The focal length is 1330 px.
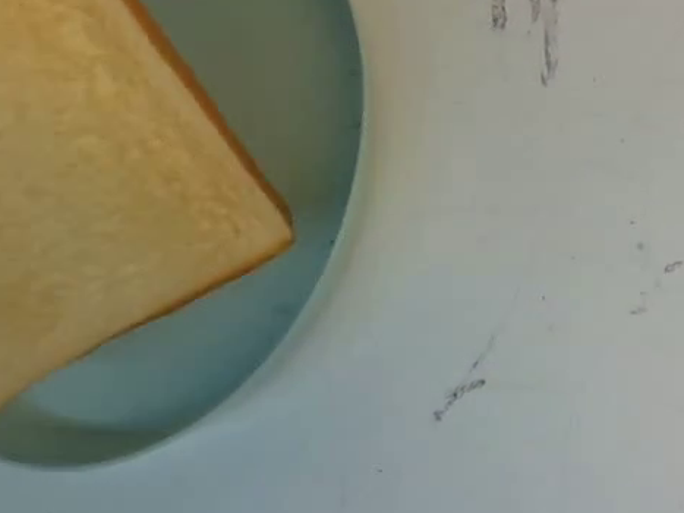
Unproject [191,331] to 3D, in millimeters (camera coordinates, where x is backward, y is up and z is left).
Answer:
(-381, -22, 43)

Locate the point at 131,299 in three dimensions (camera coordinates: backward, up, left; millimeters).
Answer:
(-319, -10, 51)

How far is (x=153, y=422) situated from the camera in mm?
379

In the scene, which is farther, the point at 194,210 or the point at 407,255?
the point at 407,255

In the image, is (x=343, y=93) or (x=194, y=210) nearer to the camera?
(x=194, y=210)

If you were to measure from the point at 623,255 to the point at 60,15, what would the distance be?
0.480ft

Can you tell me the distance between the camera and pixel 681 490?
1.007ft

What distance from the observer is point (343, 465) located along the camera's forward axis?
1.162ft

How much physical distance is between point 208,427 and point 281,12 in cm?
12.3

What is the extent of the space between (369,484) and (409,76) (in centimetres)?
11.4

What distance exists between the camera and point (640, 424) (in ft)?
1.036

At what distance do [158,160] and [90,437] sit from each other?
0.116 metres

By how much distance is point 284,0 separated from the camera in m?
0.393

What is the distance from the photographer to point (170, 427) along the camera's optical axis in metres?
0.372

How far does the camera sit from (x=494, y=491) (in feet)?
1.085

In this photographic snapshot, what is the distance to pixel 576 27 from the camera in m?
0.351

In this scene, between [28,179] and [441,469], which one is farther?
[441,469]

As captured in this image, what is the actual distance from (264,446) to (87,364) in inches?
2.58

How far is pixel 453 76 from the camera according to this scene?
366mm

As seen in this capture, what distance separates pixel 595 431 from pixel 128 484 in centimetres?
14.3

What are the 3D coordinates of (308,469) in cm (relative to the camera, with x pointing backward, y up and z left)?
(-35.9, -5.8, 0.9)
